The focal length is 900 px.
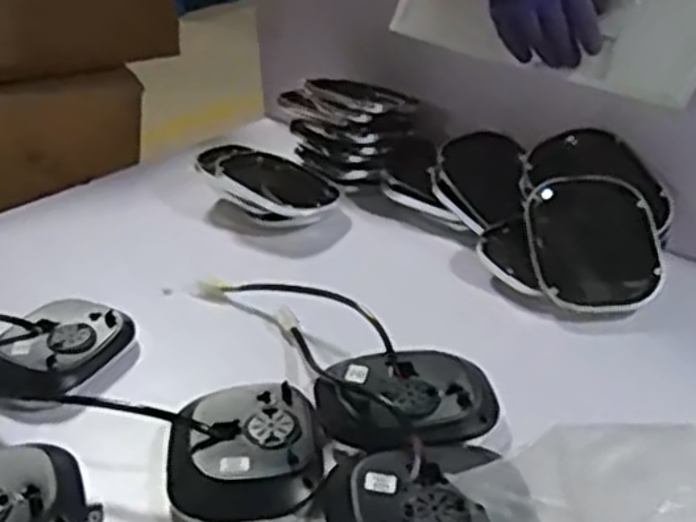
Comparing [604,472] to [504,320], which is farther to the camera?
[504,320]

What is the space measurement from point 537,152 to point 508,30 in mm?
128

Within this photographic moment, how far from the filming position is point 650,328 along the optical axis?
2.809 ft

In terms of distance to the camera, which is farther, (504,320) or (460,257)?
(460,257)

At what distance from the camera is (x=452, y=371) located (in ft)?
2.356

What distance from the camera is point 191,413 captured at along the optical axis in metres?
0.696

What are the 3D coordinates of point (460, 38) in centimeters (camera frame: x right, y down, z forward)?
(11.6, -23.8, 97.4)

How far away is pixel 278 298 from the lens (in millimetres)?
849

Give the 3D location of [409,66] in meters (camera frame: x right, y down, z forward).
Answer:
(0.078, -0.267, 1.243)

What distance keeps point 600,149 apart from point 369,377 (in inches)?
14.55

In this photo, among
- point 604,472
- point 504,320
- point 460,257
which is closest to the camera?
point 604,472

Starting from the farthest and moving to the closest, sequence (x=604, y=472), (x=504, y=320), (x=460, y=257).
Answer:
(x=460, y=257)
(x=504, y=320)
(x=604, y=472)

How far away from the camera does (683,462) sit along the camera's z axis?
0.482 metres

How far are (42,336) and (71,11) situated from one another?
27.35 inches

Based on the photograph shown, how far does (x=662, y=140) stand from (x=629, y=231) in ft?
0.360

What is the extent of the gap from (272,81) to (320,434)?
730 mm

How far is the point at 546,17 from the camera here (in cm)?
84.7

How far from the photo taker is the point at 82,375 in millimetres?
749

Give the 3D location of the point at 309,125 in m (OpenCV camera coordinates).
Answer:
(-0.054, -0.168, 1.117)

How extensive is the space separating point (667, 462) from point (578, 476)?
0.175ft

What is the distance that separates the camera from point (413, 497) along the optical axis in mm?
604

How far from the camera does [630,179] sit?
2.926 ft
